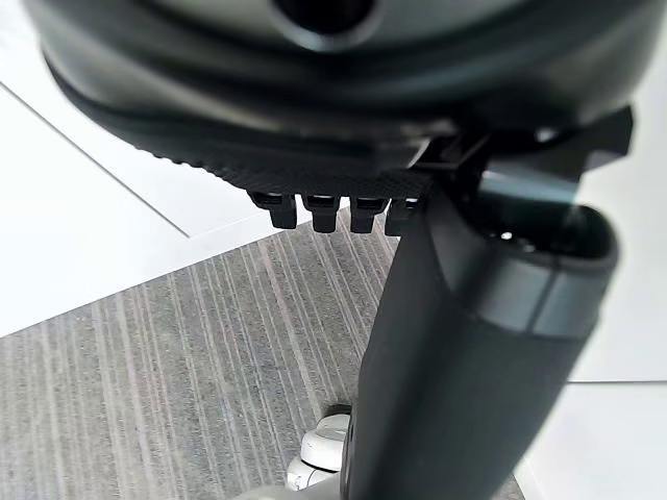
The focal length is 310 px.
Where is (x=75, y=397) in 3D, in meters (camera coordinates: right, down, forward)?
(-0.541, 0.262, 0.617)

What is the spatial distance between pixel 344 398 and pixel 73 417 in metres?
0.53

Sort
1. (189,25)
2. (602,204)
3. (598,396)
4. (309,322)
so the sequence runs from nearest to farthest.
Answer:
(189,25) → (602,204) → (598,396) → (309,322)

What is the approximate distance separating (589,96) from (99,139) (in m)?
0.46

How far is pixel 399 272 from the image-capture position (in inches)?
2.46

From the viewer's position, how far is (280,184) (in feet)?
0.25

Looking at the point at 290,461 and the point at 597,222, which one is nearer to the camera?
the point at 597,222

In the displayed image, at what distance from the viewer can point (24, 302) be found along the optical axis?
576mm

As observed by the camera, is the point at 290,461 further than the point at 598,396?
Yes

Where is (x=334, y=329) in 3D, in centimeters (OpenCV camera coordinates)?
(-2.7, 12.9, 62.8)

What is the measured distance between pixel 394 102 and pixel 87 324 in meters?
0.84

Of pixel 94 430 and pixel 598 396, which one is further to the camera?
pixel 94 430

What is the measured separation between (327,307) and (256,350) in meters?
0.16

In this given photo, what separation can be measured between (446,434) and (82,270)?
0.70 meters

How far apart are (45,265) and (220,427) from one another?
0.40 metres

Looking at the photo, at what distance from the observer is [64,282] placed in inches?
22.30

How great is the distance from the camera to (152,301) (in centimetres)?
66.9

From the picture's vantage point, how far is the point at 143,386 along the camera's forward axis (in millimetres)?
616

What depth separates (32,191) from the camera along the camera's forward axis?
0.37 metres

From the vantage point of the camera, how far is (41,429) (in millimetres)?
602

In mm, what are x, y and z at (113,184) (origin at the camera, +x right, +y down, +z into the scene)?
(-310, -106, 413)

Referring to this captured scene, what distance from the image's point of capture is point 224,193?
1.682 ft

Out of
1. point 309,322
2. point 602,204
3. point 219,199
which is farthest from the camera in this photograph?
point 309,322
